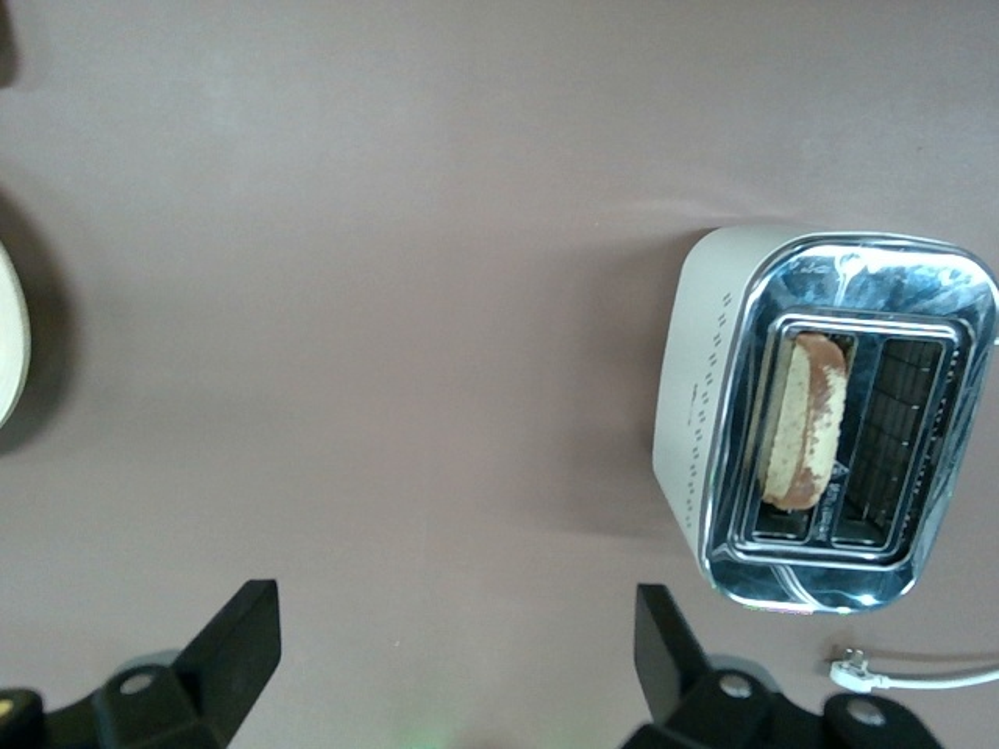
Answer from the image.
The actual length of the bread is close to 10 cm.
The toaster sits 35 cm from the camera.
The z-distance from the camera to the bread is 33 cm.
